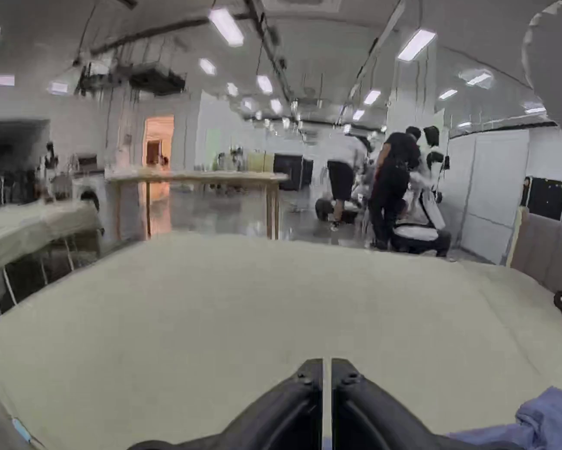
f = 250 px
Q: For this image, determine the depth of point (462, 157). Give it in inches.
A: 117.5in.
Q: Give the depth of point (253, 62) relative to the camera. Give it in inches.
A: 253.8in.
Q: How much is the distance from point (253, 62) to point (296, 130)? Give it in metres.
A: 2.726m.
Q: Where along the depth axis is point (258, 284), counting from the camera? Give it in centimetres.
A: 71.1cm.
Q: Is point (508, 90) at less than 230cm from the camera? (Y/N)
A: N.
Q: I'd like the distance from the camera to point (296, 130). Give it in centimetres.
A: 805.3cm.
